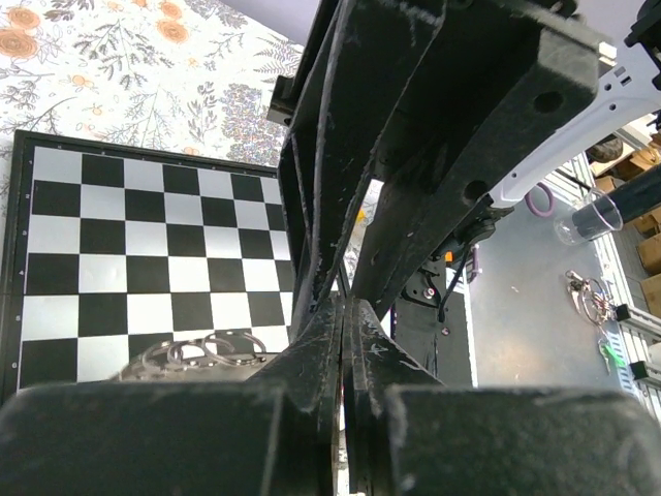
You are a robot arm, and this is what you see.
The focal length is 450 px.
Q: Which sits further from the lens, the spot at pixel column 620, row 295 or the spot at pixel column 43, row 147?
A: That's the spot at pixel column 620, row 295.
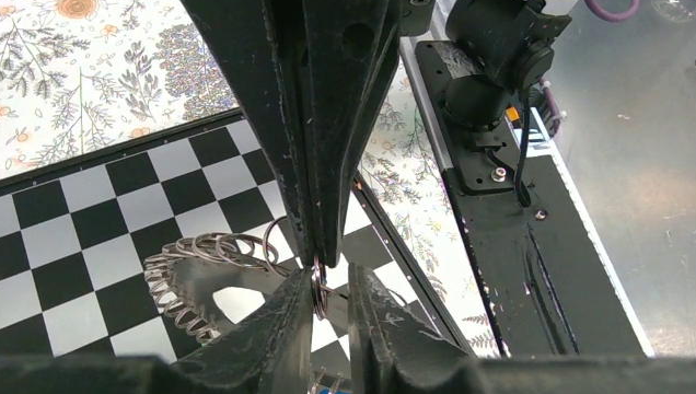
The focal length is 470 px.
Q: Which sits further from the lens, the spot at pixel column 301, row 91 or the spot at pixel column 355, row 209?
A: That's the spot at pixel column 355, row 209.
